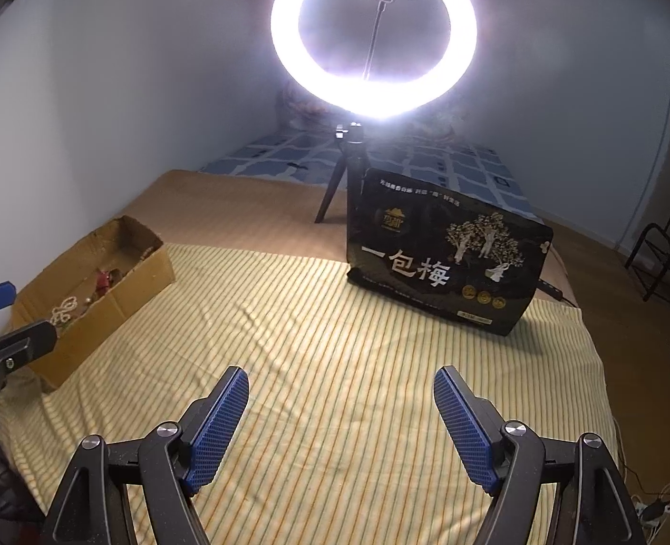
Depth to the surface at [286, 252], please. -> 43.8 centimeters.
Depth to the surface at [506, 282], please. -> 29.2 centimeters.
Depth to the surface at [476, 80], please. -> 111.0 centimeters.
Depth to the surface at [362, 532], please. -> 16.3 centimeters.
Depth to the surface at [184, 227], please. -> 48.7 centimeters.
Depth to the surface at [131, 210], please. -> 53.4 centimeters.
